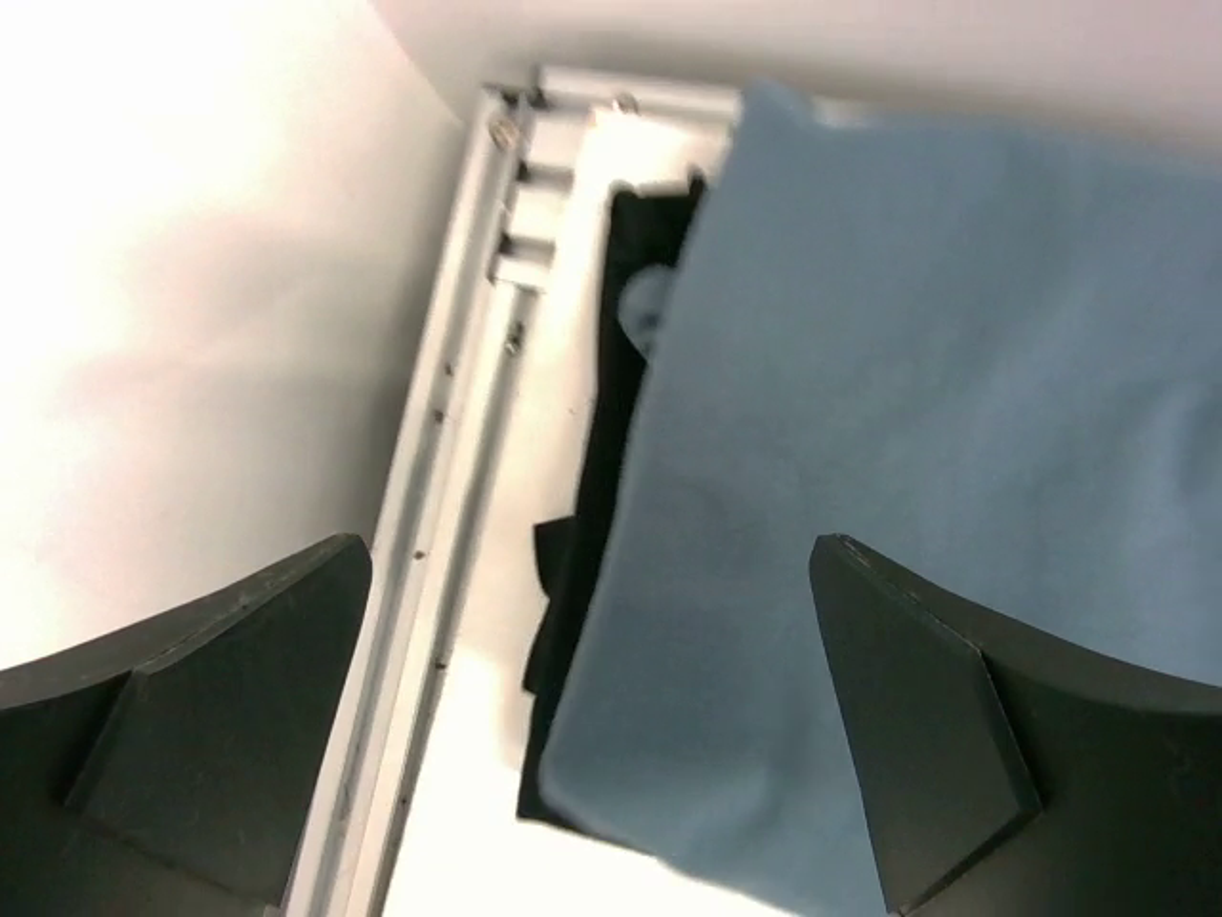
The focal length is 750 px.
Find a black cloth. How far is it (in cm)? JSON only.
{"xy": [646, 228], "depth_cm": 25.9}
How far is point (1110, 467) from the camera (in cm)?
20.3
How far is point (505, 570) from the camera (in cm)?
27.8
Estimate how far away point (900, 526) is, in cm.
21.0
